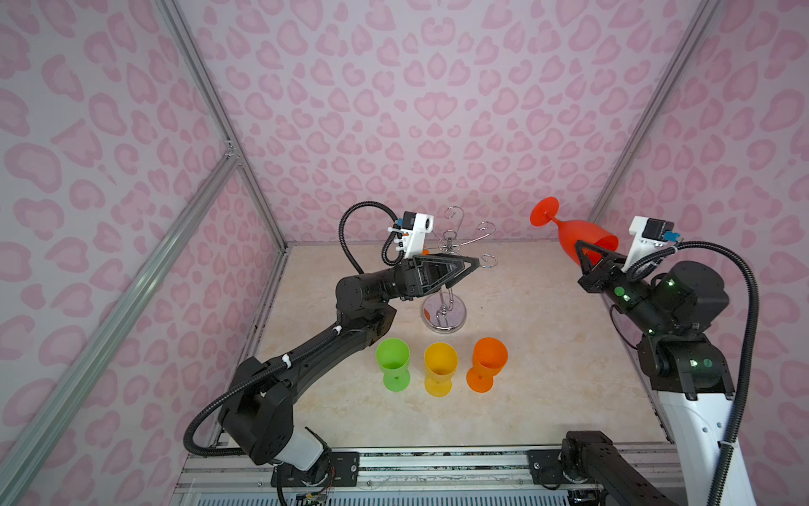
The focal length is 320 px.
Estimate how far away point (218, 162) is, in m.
0.89
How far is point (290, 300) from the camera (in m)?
1.07
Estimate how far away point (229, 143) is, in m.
0.91
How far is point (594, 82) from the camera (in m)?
0.84
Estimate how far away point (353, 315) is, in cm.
52.2
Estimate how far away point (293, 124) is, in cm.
91.5
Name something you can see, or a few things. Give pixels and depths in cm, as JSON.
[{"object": "yellow wine glass", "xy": [441, 360], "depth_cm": 81.3}]
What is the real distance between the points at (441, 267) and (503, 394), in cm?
49.0
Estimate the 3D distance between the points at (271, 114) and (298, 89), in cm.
11.2
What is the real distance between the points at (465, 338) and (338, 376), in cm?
39.2
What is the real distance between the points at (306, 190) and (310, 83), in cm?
34.5
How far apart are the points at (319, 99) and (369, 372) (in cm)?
77.4
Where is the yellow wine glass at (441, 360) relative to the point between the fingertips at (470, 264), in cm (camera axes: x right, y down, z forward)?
-2.4, 24.3, 30.0
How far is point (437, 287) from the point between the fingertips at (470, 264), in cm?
7.1
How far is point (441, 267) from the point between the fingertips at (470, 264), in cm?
8.1
